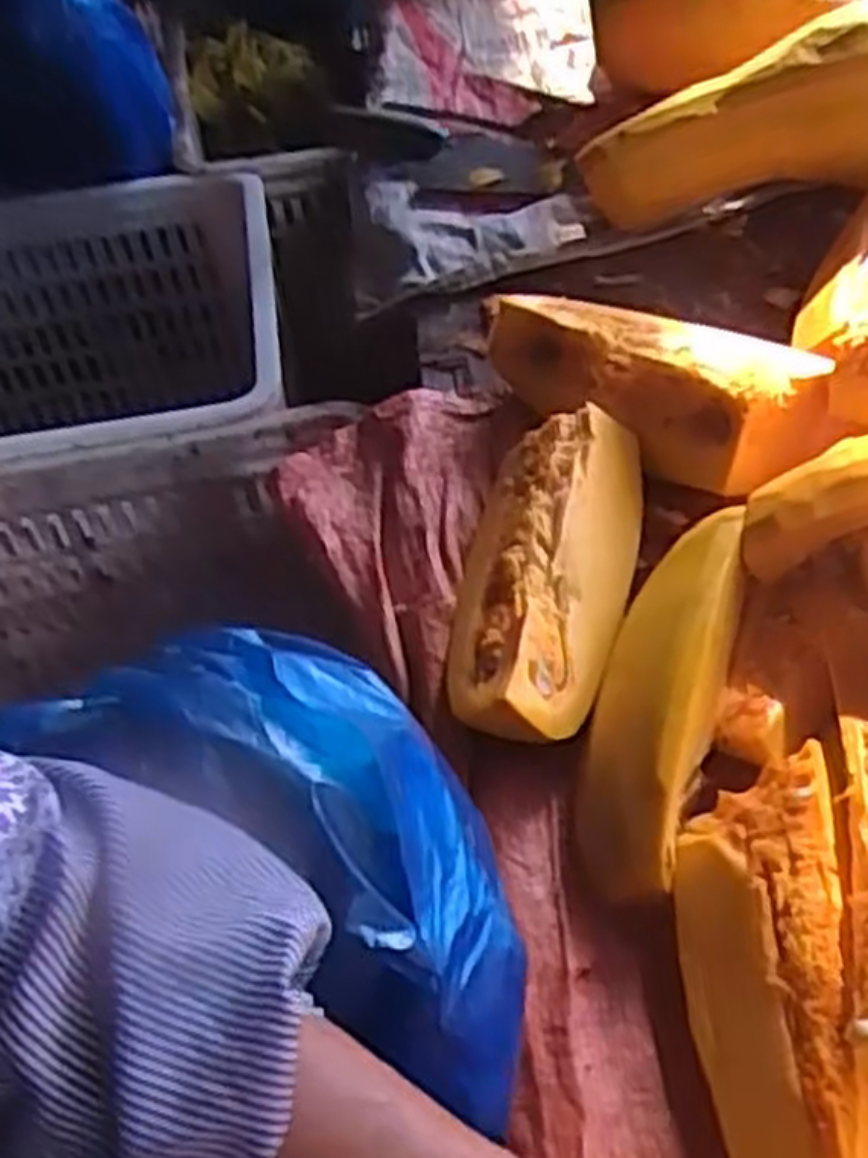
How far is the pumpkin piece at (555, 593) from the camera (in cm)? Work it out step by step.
Edges: (602, 409), (495, 736)
Physical size ~ 16.6 cm
Size in the image = sqrt((602 - 495)**2 + (736 - 409)**2) = 344 px
Focal length ~ 1190 px
Distance from the camera = focal length * physical size / size in the image = 1190 * 16.6 / 344 = 57.4 cm
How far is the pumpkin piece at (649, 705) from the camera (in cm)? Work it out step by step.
Edges: (726, 507), (616, 902)
Physical size ~ 18.0 cm
Size in the image = sqrt((726 - 616)**2 + (902 - 507)**2) = 410 px
Distance from the camera = focal length * physical size / size in the image = 1190 * 18.0 / 410 = 52.2 cm
